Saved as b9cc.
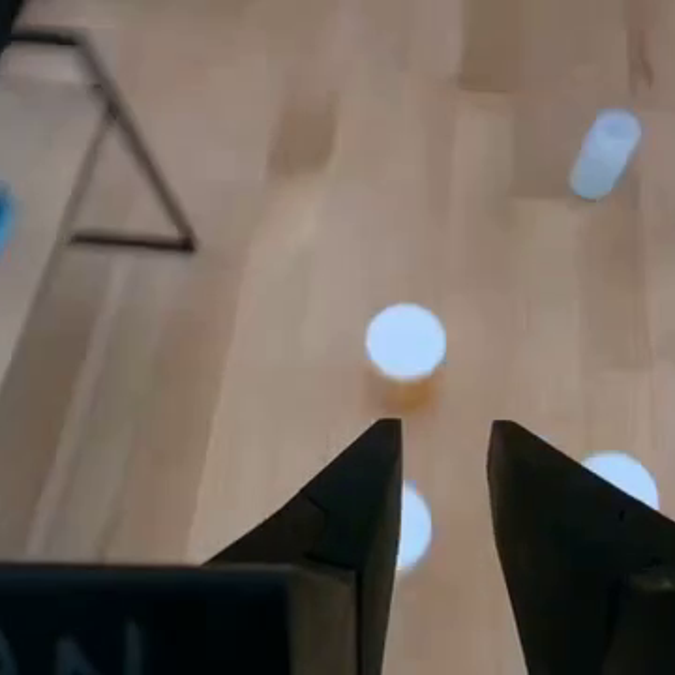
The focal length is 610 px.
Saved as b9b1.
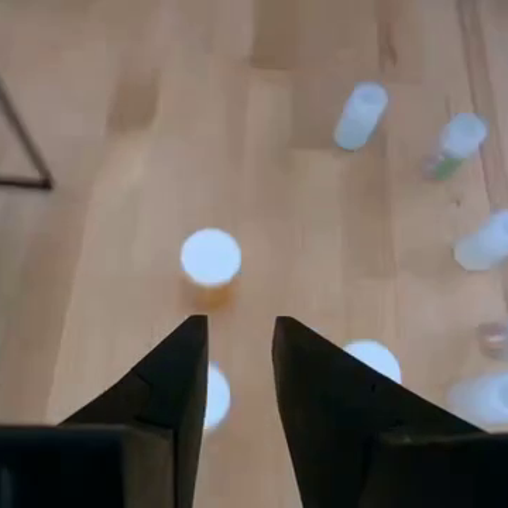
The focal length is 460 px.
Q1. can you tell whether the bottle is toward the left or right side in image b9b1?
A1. Right.

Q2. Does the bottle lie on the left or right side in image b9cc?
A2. Right.

